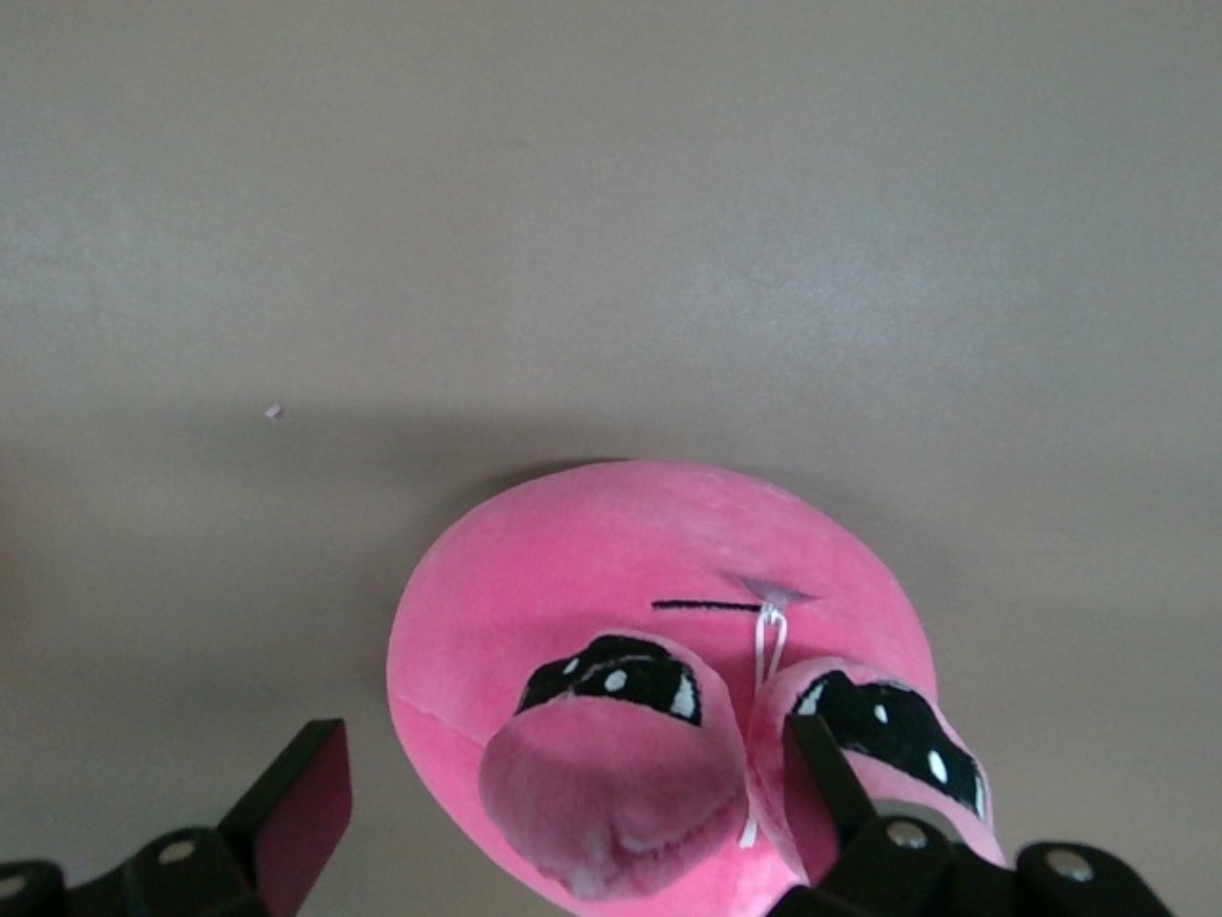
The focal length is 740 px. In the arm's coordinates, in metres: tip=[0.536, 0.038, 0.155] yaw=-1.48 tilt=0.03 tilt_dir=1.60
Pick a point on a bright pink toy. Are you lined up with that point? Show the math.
Bright pink toy: pixel (613, 635)
Going straight down, the gripper lands at: (566, 730)
Error right in the picture ≈ 0.011 m
Error up in the picture ≈ 0.018 m
Picture right, in the arm's axes = (cos(yaw), sin(yaw)) = (cos(-1.48), sin(-1.48)) = (0.091, -0.996)
Picture up, in the arm's axes = (-sin(yaw), cos(yaw)) = (0.996, 0.091)
Move = error right × picture right + error up × picture up = 0.011 × (0.091, -0.996) + 0.018 × (0.996, 0.091) = (0.019, -0.009) m
Target = tip + move = (0.536, 0.038) + (0.019, -0.009) = (0.555, 0.029) m
Distance to move = √(0.019² + (-0.009)²) = 0.021 m
Lined up (within 0.02 m)? 0.021 ≥ 0.02, so no
